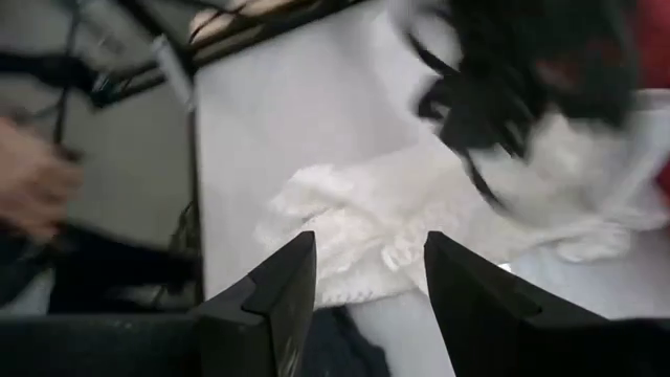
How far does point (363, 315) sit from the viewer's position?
0.487m

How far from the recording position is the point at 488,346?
0.068 m

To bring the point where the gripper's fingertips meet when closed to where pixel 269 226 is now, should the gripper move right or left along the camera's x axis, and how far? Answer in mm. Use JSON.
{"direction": "left", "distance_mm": 126}

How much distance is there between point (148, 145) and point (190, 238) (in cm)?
28.4

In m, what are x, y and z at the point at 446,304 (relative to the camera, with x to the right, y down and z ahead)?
(0.028, 0.029, 0.087)

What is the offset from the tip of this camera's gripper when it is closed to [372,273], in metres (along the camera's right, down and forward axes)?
(0.042, 0.105, 0.394)

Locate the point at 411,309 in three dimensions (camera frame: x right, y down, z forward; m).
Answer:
(0.104, 0.166, 0.472)

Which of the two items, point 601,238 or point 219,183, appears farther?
point 219,183

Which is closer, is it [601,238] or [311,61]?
[601,238]

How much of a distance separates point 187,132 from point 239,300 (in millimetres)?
729

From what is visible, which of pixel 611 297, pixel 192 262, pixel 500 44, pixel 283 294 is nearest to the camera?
pixel 283 294

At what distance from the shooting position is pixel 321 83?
664mm

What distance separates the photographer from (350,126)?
0.611 meters

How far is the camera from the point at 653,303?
39.4 centimetres

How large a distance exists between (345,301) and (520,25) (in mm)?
400

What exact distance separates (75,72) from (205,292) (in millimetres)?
612

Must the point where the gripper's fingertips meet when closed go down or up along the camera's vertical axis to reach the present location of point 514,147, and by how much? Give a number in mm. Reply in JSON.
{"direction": "up", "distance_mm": 54}

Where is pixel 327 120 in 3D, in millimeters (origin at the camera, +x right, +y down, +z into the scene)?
(-18, -128, 629)

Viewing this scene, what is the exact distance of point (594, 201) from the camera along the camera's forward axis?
450mm

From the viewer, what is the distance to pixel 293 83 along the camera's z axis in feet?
2.245

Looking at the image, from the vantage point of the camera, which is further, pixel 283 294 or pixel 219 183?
pixel 219 183

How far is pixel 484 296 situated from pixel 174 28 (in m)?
0.837

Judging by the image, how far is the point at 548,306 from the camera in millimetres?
62

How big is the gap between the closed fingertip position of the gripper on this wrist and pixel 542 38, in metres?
0.188

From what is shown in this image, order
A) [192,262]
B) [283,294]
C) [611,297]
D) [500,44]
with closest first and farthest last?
[283,294], [500,44], [611,297], [192,262]

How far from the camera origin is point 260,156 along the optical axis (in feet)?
2.107

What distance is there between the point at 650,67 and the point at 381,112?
0.353 m
